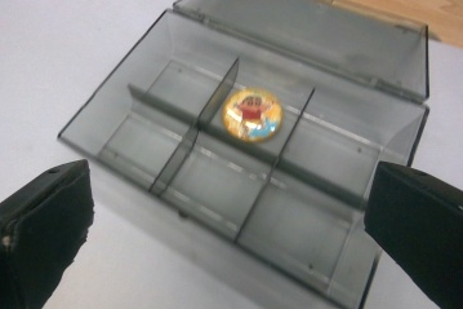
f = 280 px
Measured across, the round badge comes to 4.4cm.
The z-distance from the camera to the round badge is 20.8cm.
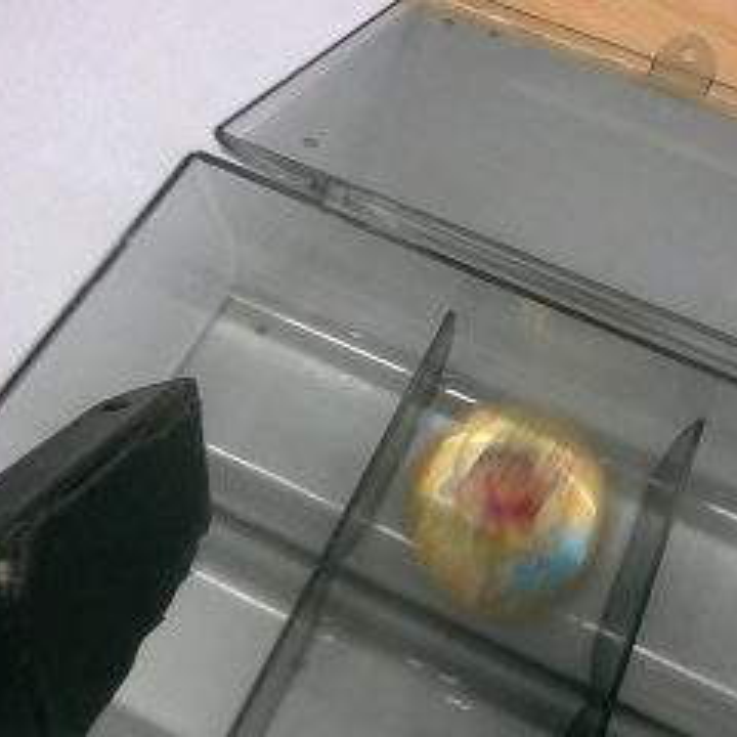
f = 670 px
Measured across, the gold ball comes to 4.3cm.
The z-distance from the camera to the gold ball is 15.1cm.
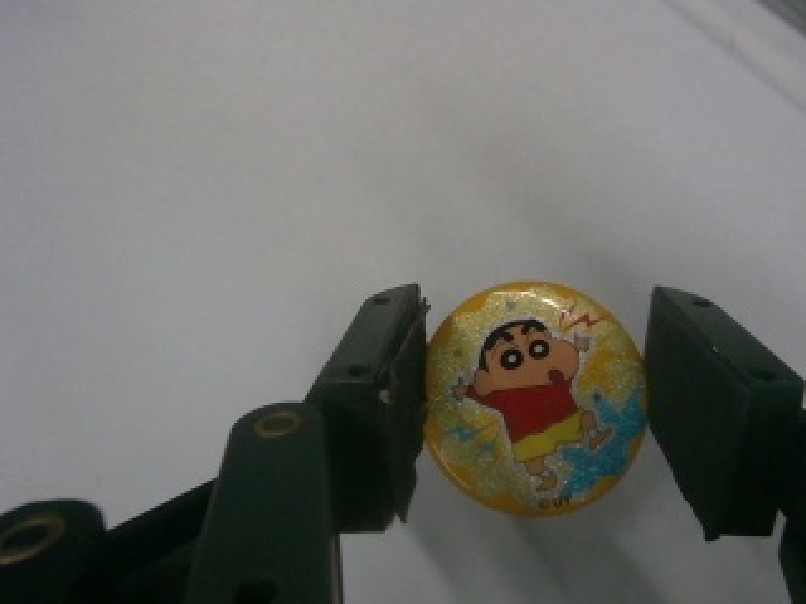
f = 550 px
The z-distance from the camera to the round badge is 8.7cm.
